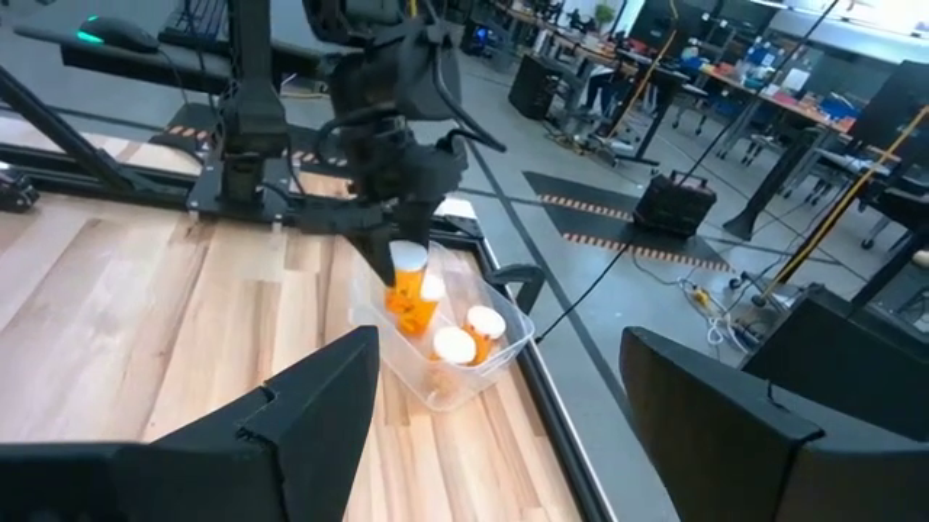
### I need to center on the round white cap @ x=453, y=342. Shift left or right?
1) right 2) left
2) left

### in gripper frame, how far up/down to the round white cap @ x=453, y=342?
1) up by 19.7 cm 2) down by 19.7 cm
2) down by 19.7 cm

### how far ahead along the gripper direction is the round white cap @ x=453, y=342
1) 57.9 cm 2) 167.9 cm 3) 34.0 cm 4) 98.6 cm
3) 34.0 cm

